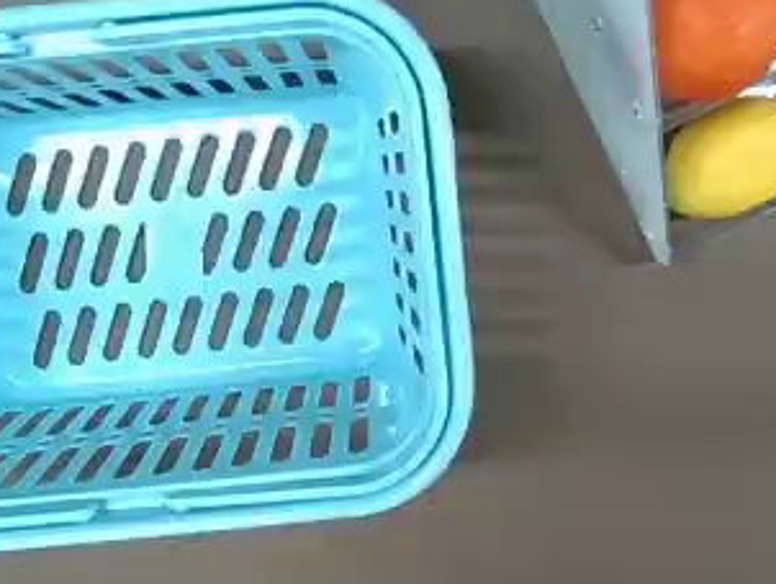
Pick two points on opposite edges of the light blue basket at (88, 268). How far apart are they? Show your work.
Actual size ≈ 23.1 cm
Opposite edges: (57, 5), (108, 537)
Apparent size = √((108 - 57)² + (537 - 5)²) = 534 px
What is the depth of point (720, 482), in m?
0.643
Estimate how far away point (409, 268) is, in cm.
50.2
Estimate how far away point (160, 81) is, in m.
0.513
